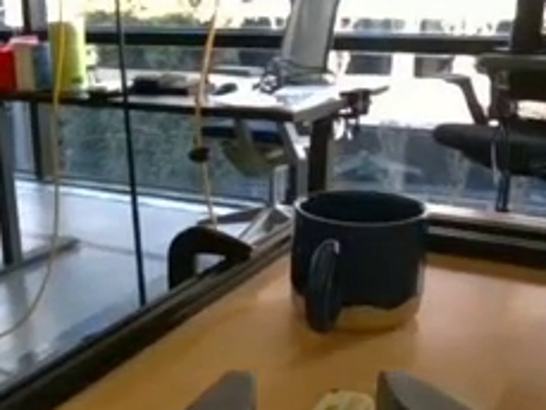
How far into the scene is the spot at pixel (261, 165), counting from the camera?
Somewhere near 261.2cm.
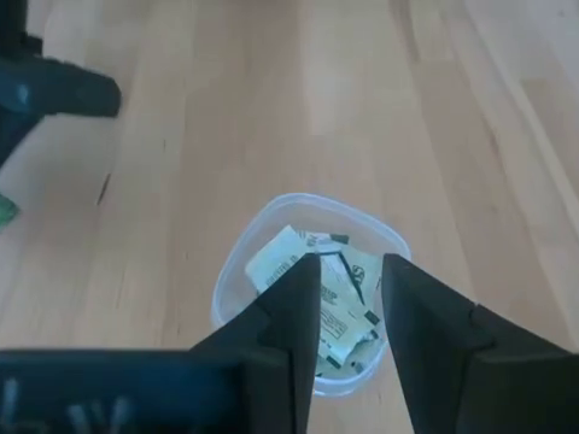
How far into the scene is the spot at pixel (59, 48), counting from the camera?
Somewhere near 35.7cm.
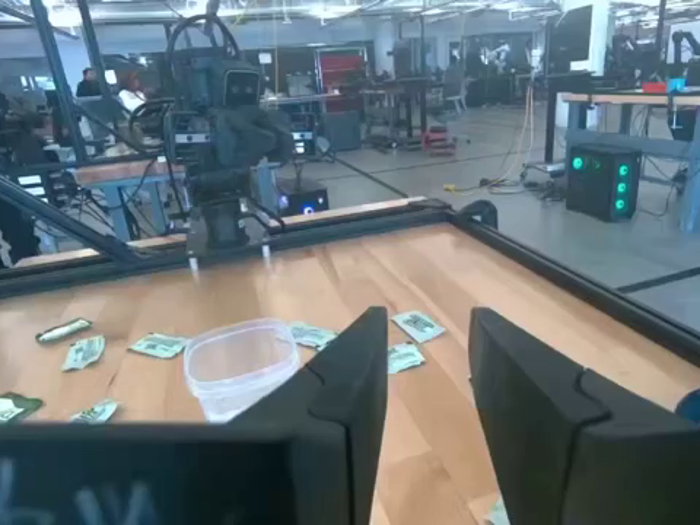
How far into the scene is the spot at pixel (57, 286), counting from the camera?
Somewhere near 70.1cm.
